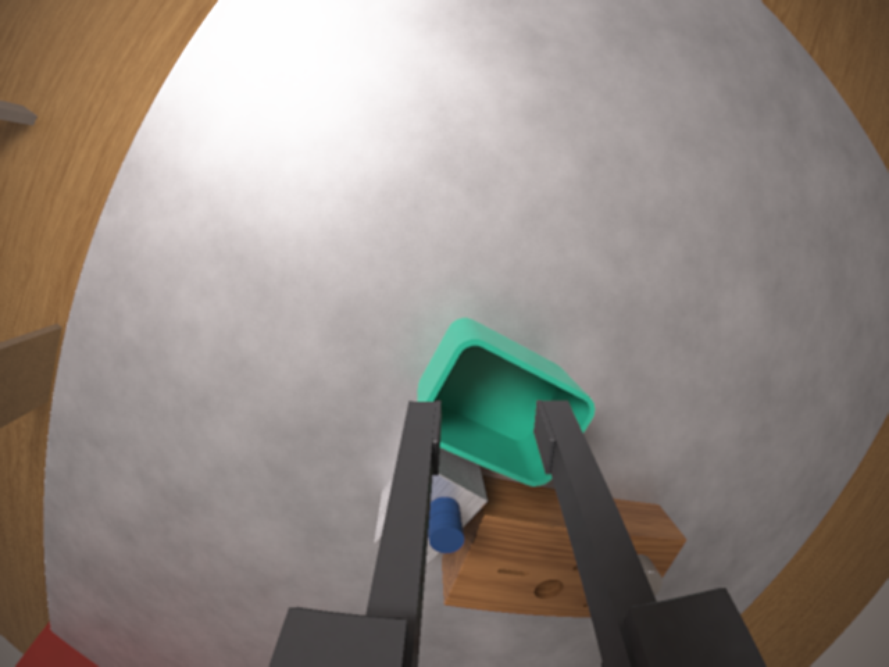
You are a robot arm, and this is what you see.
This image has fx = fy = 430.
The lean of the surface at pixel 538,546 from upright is 90°.
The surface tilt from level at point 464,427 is 90°.
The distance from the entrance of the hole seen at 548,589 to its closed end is 0.011 metres.
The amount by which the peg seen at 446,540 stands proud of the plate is 0.028 metres.
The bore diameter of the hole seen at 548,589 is 0.021 metres.
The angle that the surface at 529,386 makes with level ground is 0°.
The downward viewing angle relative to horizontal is 77°.
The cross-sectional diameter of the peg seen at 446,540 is 0.018 metres.
